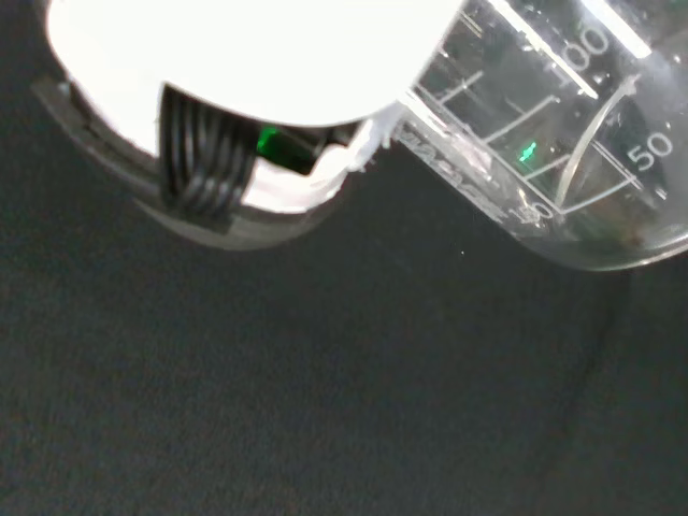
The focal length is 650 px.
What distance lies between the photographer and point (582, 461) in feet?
0.987

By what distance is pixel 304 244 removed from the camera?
0.839 feet

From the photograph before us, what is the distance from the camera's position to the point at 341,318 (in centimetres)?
26.2

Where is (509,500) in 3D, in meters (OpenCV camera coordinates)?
(0.071, 0.106, 0.289)

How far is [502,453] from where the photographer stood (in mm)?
287

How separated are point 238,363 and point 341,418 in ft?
0.157

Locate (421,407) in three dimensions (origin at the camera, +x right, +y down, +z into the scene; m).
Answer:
(0.031, 0.062, 0.274)

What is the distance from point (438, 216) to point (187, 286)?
0.346ft

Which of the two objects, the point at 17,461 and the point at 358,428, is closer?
the point at 17,461

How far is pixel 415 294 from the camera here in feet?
0.892

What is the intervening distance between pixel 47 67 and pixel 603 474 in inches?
11.25

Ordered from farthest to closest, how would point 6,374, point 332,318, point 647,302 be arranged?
point 647,302 → point 332,318 → point 6,374

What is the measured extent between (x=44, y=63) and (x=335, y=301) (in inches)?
5.26

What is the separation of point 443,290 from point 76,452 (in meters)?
0.152

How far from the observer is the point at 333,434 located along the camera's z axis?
0.262m

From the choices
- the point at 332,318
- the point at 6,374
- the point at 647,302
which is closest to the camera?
the point at 6,374

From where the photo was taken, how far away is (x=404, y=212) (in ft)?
0.883

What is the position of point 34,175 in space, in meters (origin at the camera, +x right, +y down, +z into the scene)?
(-0.106, -0.028, 0.225)

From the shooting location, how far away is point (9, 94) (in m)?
0.221

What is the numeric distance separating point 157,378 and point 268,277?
2.14 inches

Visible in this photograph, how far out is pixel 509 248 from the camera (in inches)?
11.22

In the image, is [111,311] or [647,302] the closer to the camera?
[111,311]

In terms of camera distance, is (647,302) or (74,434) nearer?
(74,434)
